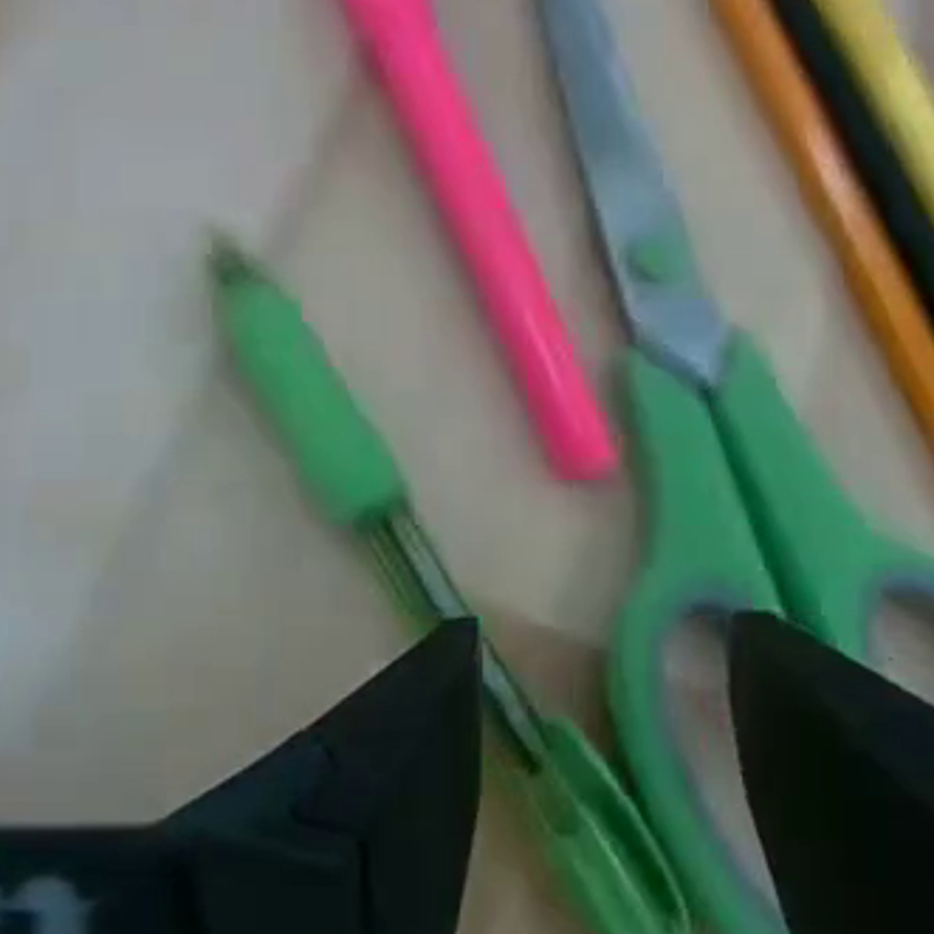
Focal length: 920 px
If the camera panned left, would the green pen seen at (308, 416)'s distance from the centre of the view grow? Return JSON.
Answer:
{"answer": "no"}
On a mirror-reversed display of this view, which side of the pink marker seen at (475, 241) would the green pen seen at (308, 416) show up on, left or right? Return JSON.
Answer:
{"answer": "right"}
